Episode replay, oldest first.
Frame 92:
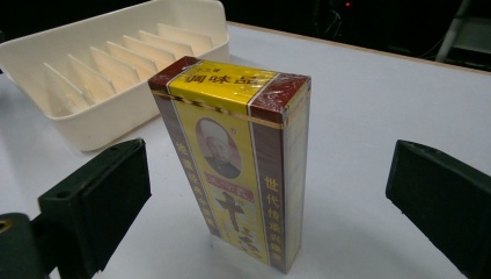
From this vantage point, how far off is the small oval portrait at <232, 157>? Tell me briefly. I'd say 9.8 cm.
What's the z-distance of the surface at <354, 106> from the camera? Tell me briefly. Roughly 27.2 cm from the viewpoint.
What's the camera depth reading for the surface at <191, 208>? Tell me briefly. That's 19.3 cm.
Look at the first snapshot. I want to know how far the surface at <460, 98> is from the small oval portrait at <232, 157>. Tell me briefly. 29.3 cm or so.
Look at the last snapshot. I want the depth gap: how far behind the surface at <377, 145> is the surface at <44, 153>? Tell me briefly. 3.7 cm more distance.
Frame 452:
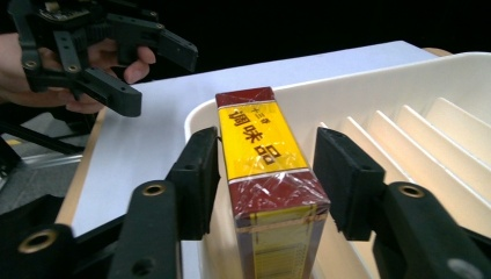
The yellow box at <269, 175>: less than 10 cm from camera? Yes.
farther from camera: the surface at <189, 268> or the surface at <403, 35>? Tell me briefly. the surface at <403, 35>
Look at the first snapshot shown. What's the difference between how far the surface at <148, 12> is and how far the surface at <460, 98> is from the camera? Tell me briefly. Depth difference is 8.8 cm.
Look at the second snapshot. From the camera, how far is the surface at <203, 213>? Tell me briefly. About 7.7 cm from the camera.
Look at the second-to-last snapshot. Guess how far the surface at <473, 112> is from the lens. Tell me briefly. It's about 24.5 cm away.
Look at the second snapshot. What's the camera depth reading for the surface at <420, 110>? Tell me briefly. Approximately 19.2 cm.
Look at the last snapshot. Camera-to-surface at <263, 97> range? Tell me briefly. It's roughly 11.7 cm from the lens.
